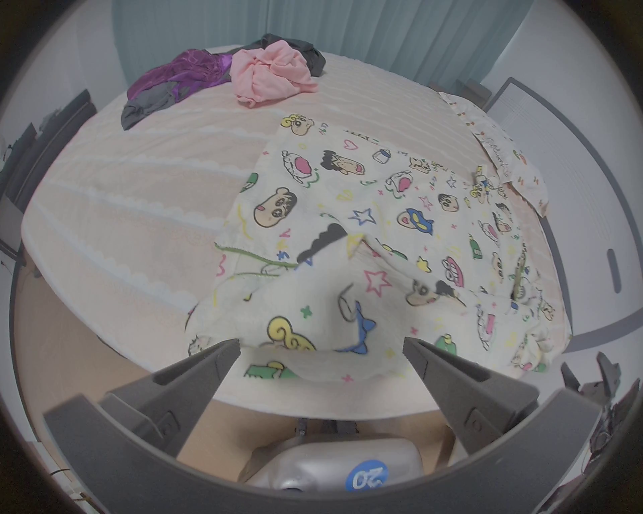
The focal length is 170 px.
The depth at the spot at pixel (438, 121) is 0.41 meters.
The z-distance from the camera to the spot at pixel (343, 176) is 0.20 meters.
Taking depth into account, the spot at pixel (397, 328) and the spot at pixel (424, 246) are 0.10 meters apart.
